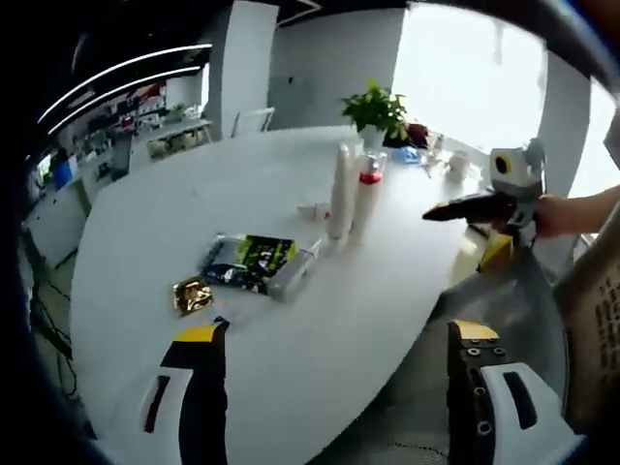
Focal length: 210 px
Query: Measure the straight-line distance from the green-and-black packet at <251, 262> to the gold jar at <192, 295>. Answer in mm.
Result: 111
Query: Measure the straight-line distance from the spot at pixel <418, 258> to the spot at pixel <332, 379>. Answer in mm.
Result: 270
Query: Measure the straight-line distance from the small bottle at <312, 208> to the white tube at <342, 191>. Answer in mm.
Result: 146
Query: Measure the straight-line distance from the potted plant at <379, 108> to the spot at pixel <390, 220>. Answer in mm.
Result: 735
Query: Measure the straight-line distance from the spot at pixel <319, 366> to the spot at pixel <418, 311>. Answer in mm.
Result: 166
Query: Measure the straight-line distance from the spot at pixel <286, 356> to the spot at pixel <185, 90>. Answer in mm.
Result: 6468
